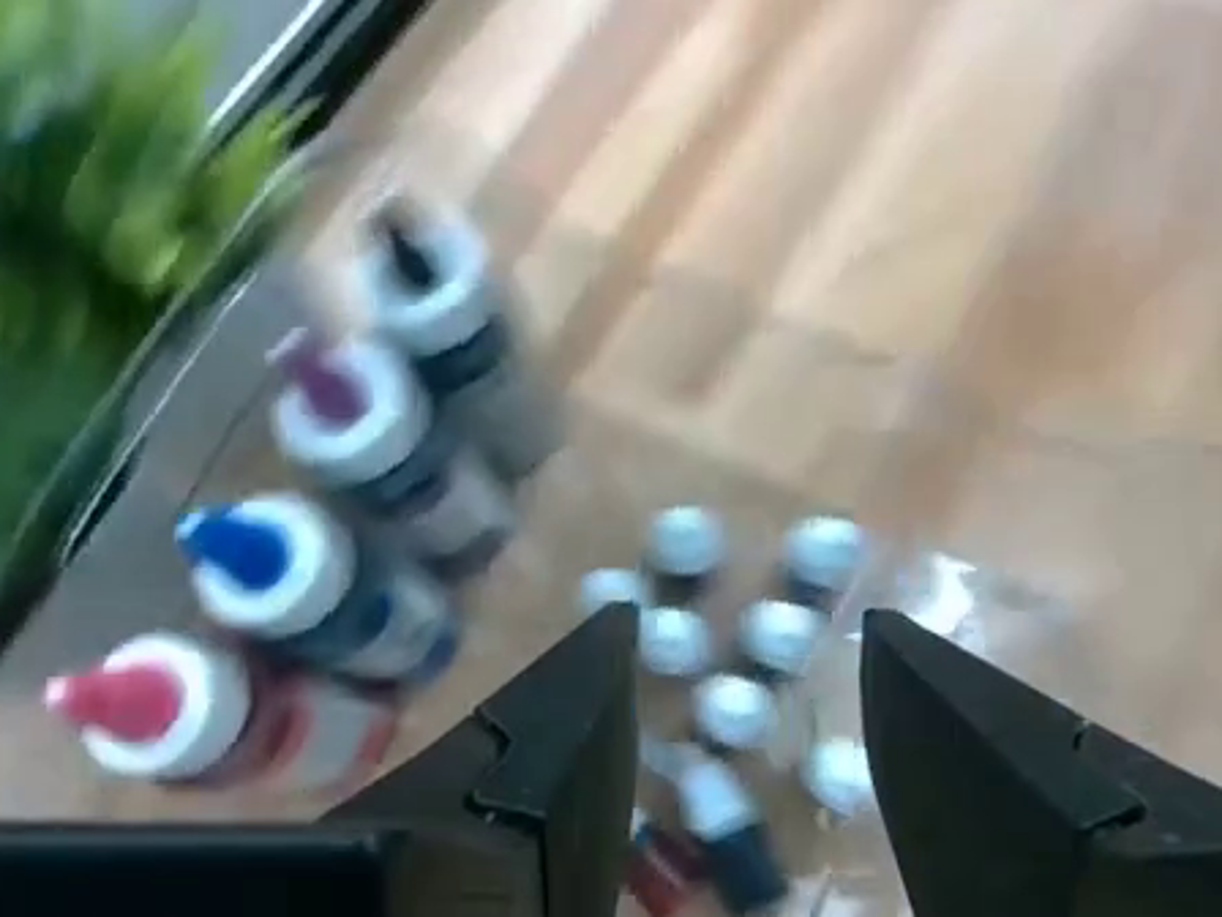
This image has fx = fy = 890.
Q: I'd like to know the width of the white cap @ (x=778, y=626). In centimetres, please. A rough figure will do.
A: About 2 centimetres.
Q: Of the small white-capped bottle @ (x=342, y=612) and the white cap @ (x=778, y=626), which sits deeper in the scene?
A: The white cap.
